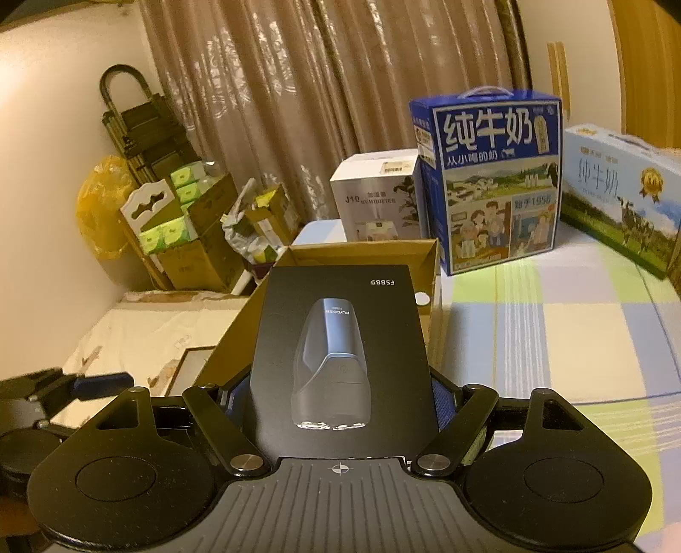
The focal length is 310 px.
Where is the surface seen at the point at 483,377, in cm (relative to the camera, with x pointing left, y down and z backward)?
(-17.6, 10.4, -35.6)

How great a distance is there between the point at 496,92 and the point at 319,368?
18.30 inches

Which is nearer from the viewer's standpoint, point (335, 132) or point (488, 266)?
point (488, 266)

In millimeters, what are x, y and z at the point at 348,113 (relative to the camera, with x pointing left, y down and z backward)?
(-40, -838, -1317)

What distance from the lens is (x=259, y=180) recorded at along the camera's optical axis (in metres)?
1.691

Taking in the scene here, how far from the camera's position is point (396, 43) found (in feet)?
3.440

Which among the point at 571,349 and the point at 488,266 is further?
the point at 488,266

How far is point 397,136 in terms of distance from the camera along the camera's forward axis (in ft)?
4.444

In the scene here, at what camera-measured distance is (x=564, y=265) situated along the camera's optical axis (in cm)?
45.6

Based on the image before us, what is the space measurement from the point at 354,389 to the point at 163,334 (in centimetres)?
118.2

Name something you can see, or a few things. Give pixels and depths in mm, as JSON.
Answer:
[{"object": "black shaver box", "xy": [341, 340], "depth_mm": 126}]

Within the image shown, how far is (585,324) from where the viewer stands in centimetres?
35.7

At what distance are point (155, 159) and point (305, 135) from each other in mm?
875

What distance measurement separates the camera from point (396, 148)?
140.0 centimetres

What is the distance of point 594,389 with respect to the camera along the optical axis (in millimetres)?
284

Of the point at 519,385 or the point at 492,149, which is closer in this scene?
the point at 519,385

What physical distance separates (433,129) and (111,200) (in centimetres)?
138.2

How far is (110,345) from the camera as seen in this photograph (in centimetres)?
111.6
